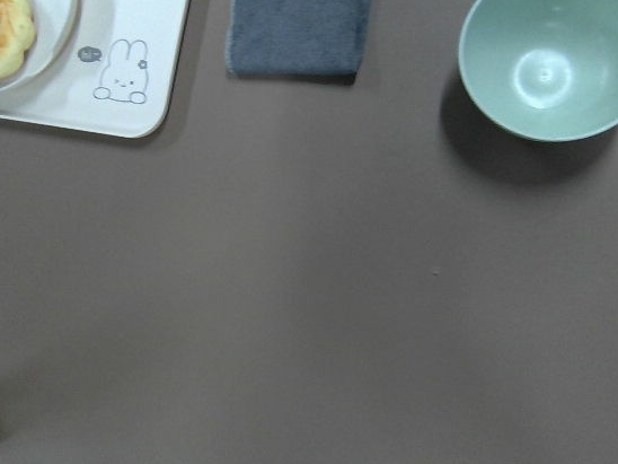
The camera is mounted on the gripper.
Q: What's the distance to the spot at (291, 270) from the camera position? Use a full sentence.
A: The z-distance from the camera to the spot at (291, 270) is 46.0 centimetres.
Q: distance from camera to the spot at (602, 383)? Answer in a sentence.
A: The camera's distance to the spot at (602, 383) comes out to 39.3 centimetres.
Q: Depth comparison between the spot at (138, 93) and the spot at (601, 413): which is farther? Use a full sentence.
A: Of the pair the spot at (138, 93) and the spot at (601, 413), the one farther out is the spot at (138, 93).
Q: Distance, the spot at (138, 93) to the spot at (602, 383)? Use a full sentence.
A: The distance separating the spot at (138, 93) and the spot at (602, 383) is roughly 47.9 centimetres.
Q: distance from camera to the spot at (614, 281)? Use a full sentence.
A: In this image, the depth of the spot at (614, 281) is roughly 39.6 centimetres.
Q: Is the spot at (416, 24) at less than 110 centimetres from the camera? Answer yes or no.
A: Yes.
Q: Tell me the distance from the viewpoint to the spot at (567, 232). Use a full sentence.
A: The camera is separated from the spot at (567, 232) by 40.7 centimetres.
